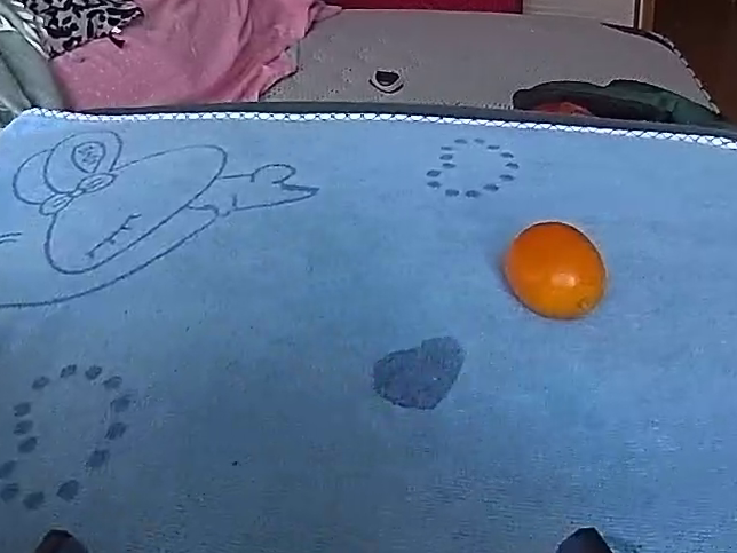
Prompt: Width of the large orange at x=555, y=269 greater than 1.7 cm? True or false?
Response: true

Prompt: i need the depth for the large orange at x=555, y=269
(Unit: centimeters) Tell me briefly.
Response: The z-distance from the camera to the large orange at x=555, y=269 is 25.0 cm.

